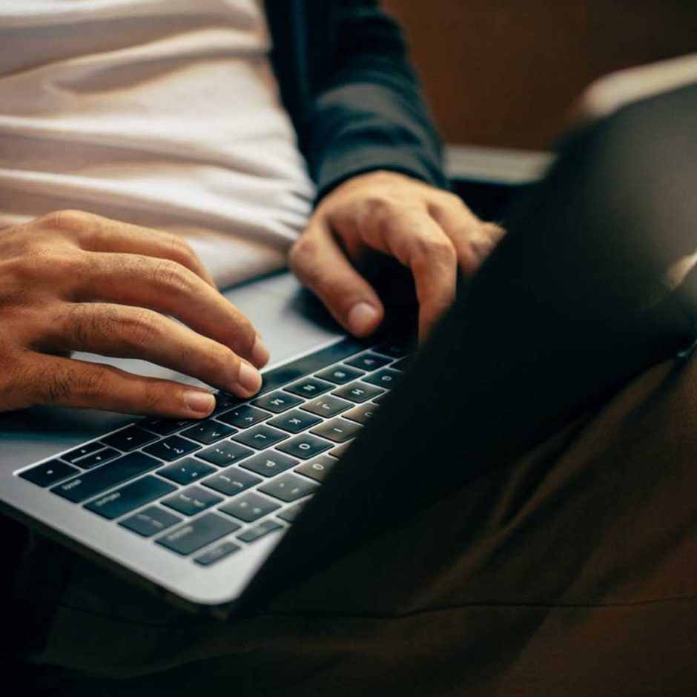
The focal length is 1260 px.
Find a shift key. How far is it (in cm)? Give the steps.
Location: (106, 477)
Opposite edges: (54, 493), (158, 460)
Size in the image = √((158 - 54)² + (493 - 460)²) = 109 px
True size ≈ 3.7 cm
Depth = focal length · true size / size in the image = 1260 · 3.7 / 109 = 42.8 cm
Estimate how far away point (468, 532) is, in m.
0.42
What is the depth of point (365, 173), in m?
0.64
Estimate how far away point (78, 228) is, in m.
0.49
